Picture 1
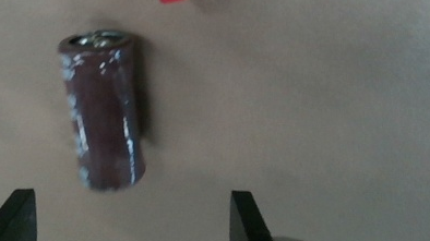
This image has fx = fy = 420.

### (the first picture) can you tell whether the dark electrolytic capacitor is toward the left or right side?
left

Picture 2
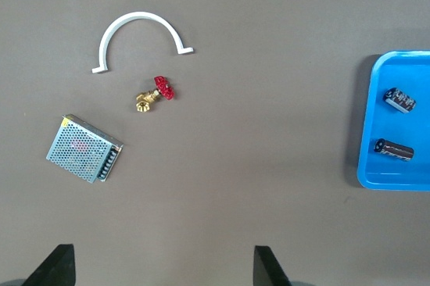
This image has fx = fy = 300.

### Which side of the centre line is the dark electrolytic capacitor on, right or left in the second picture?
right

